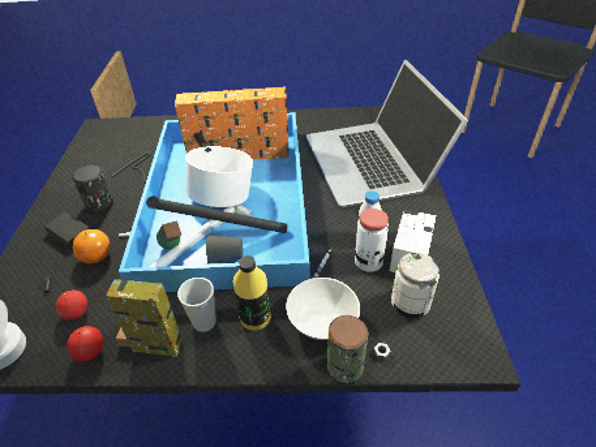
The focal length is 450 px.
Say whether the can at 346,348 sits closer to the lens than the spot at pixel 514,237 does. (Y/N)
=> Y.
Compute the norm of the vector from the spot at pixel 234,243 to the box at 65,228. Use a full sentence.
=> The vector from the spot at pixel 234,243 to the box at 65,228 has a length of 446 mm.
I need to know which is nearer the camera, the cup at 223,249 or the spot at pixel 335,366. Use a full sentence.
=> When the cup at 223,249 and the spot at pixel 335,366 are compared by distance to the camera, the closer is the spot at pixel 335,366.
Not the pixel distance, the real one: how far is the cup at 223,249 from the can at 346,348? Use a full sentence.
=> distance from the cup at 223,249 to the can at 346,348 is roughly 373 mm
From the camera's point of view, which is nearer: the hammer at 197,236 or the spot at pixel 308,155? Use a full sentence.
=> Comparing the hammer at 197,236 with the spot at pixel 308,155, the nearer to the camera is the hammer at 197,236.
